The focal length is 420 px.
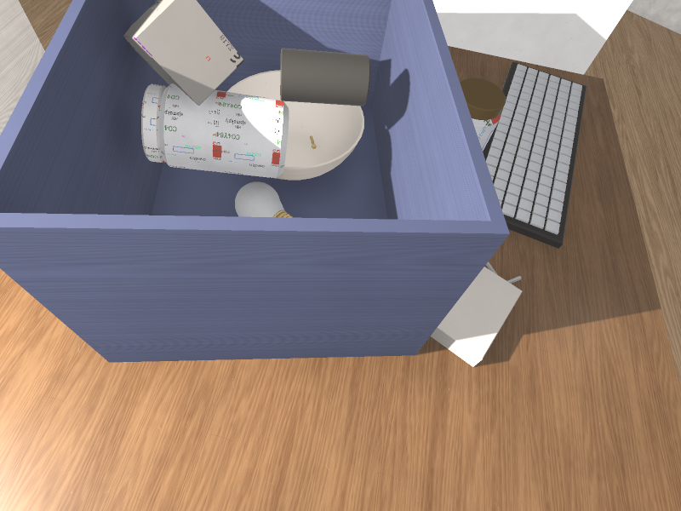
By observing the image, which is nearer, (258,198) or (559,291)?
(258,198)

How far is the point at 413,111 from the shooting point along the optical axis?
413mm

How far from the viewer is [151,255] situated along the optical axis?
0.804 ft

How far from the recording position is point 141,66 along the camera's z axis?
452 millimetres

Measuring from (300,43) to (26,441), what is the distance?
522 mm

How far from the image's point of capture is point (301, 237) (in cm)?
23.8

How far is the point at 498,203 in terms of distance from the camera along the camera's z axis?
10.19 inches

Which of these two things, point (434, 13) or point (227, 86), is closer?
point (434, 13)

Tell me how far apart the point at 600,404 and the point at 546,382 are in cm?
5.6

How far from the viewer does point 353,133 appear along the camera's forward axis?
21.10 inches

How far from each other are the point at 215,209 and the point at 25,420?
27.2 centimetres

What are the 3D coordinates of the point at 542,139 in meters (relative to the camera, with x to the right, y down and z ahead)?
(0.297, -0.170, 0.611)

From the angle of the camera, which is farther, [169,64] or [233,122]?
[233,122]

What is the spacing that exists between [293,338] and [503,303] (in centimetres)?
23.0

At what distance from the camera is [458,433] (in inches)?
15.56

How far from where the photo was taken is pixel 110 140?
0.375 metres

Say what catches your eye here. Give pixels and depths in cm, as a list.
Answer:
- keyboard (536, 152): 59.5 cm
- cylinder (324, 77): 38.4 cm
- jar (215, 131): 38.1 cm
- box (184, 47): 35.0 cm

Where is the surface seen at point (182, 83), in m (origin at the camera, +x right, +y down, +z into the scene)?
(-0.137, -0.149, 0.361)
